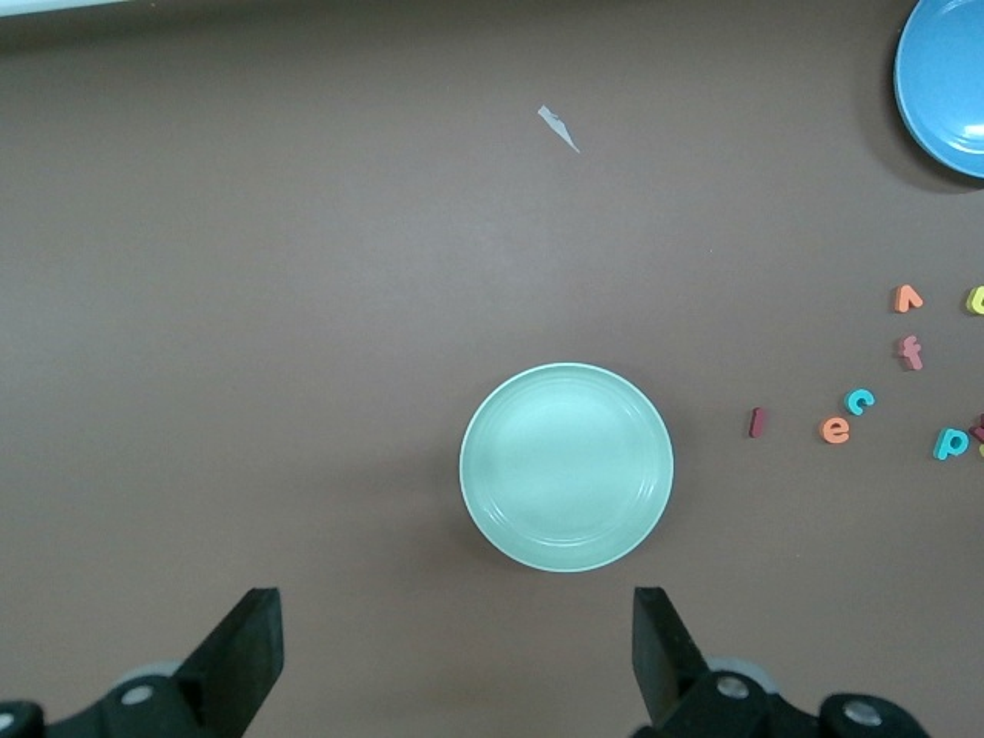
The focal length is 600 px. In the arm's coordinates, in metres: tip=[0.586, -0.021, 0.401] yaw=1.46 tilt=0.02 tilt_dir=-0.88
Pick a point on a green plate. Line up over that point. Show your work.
Green plate: at (565, 466)
Going straight down, the gripper lands at: (492, 400)
Offset right in the image ≈ 0.067 m
Offset up in the image ≈ -0.068 m
Image right, in the arm's axes = (cos(yaw), sin(yaw)) = (cos(1.46), sin(1.46)) = (0.111, 0.994)
Image up, in the arm's axes = (-sin(yaw), cos(yaw)) = (-0.994, 0.111)
Move = offset right × image right + offset up × image up = 0.067 × (0.111, 0.994) + (-0.068) × (-0.994, 0.111) = (0.075, 0.059) m
Target = tip + move = (0.586, -0.021) + (0.075, 0.059) = (0.661, 0.038) m
Length of the move = √(0.075² + 0.059²) = 0.095 m
Lined up already (within 0.02 m)? 0.095 ≥ 0.02, so no
